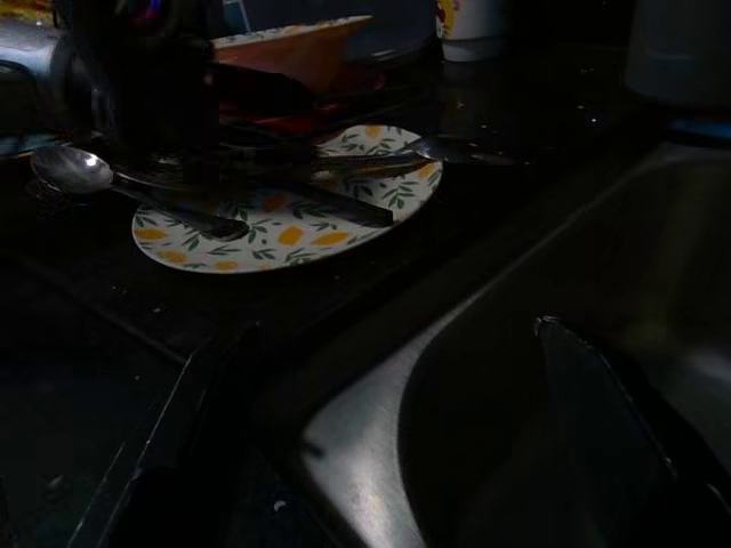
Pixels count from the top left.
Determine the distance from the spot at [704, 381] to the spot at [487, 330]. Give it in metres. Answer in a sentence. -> The estimated distance from the spot at [487, 330] to the spot at [704, 381] is 0.24 metres.
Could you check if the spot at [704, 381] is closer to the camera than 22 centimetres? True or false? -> false
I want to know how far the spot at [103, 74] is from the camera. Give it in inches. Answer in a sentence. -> From the viewpoint of this photo, the spot at [103, 74] is 8 inches away.
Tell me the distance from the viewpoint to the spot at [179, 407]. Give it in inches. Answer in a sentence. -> The estimated depth of the spot at [179, 407] from the camera is 3 inches.
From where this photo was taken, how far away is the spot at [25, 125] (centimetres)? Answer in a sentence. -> Along the camera's viewing axis, the spot at [25, 125] is 24 centimetres out.
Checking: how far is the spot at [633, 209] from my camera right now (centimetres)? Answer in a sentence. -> From the viewpoint of this photo, the spot at [633, 209] is 32 centimetres away.
